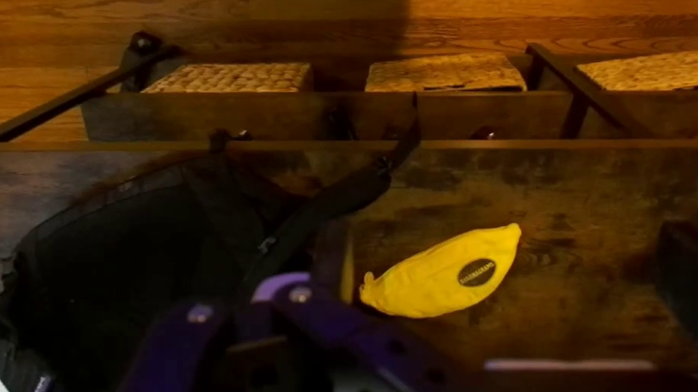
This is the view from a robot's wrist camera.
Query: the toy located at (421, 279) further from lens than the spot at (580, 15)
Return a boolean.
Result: False
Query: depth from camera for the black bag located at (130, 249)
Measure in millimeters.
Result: It's 662 millimeters away.
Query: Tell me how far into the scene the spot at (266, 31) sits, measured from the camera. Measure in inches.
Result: Roughly 54.7 inches from the viewpoint.
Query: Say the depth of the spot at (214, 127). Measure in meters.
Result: Roughly 1.040 meters from the viewpoint.
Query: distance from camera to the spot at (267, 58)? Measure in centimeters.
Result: Its depth is about 141.9 centimeters.
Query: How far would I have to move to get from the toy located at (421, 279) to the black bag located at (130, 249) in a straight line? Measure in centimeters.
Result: It comes to 33.8 centimeters.
